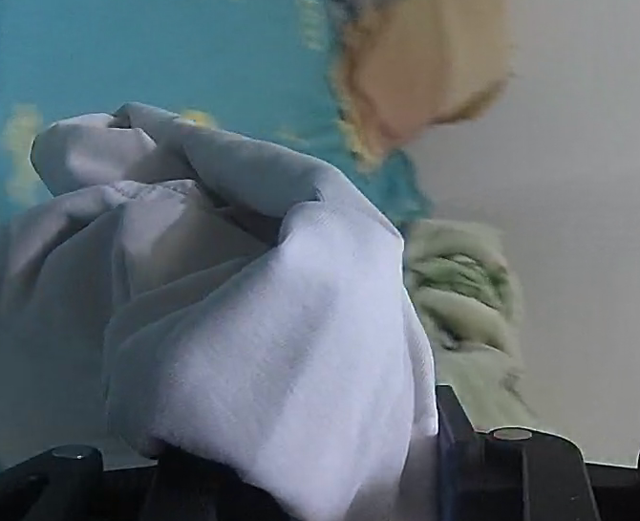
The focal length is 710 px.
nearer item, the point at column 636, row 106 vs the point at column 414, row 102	the point at column 414, row 102
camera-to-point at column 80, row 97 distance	446 millimetres
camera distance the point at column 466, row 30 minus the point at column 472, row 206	-460 millimetres
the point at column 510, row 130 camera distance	1425 millimetres
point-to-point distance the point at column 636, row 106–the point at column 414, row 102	557 millimetres
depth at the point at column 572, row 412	1069 millimetres
